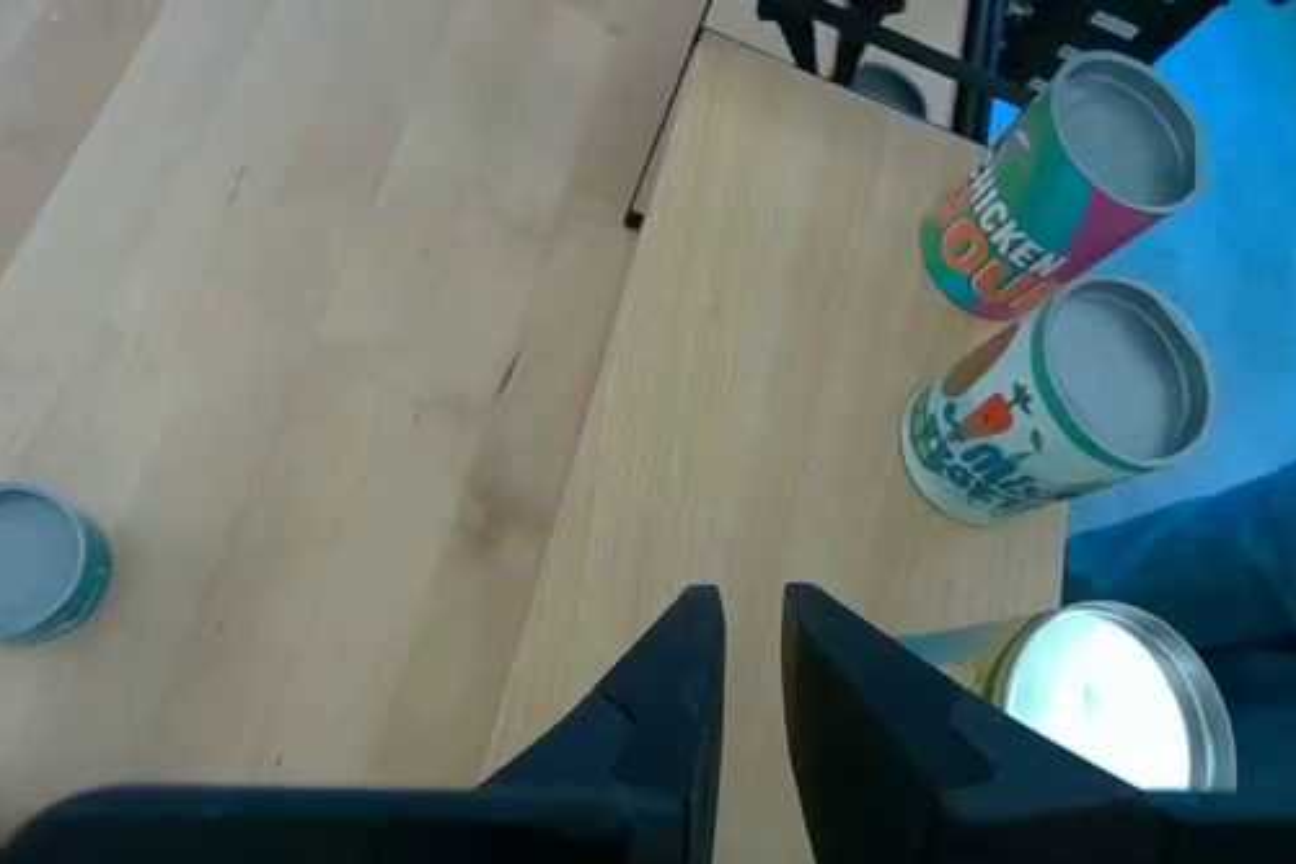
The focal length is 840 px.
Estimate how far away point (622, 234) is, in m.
0.49
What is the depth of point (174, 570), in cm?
37.7
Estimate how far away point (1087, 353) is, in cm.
26.0
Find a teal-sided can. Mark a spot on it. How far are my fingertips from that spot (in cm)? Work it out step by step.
Where the fingertips would meet: pixel (742, 621), depth ≈ 11.0 cm
Teal-sided can: pixel (3, 554), depth ≈ 33.9 cm
Forward = object depth - fingertip depth = 33.9 - 11.0 = 22.9 cm
Right of the fingertips ≈ -28.0 cm
Down from the fingertips ≈ 1.4 cm
Total distance = √(forward² + right² + down²) = √(22.9² + (-28.0)² + 1.4²) = 36.2 cm
